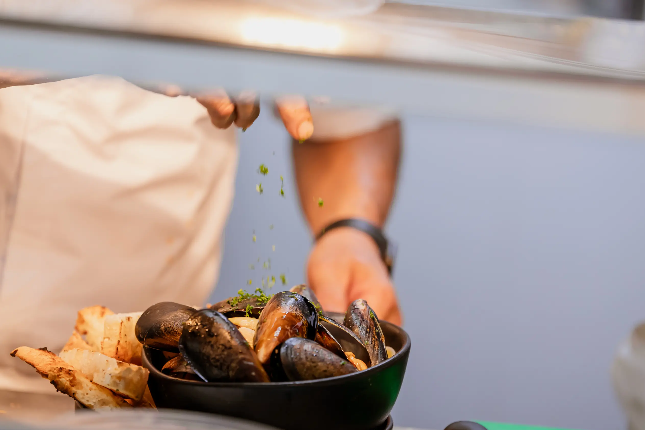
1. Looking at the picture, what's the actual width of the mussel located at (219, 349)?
3.9 cm
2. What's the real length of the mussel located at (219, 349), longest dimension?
6.5 cm
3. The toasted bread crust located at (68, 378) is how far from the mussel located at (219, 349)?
11.3 cm
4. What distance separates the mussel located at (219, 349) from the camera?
49.6 cm
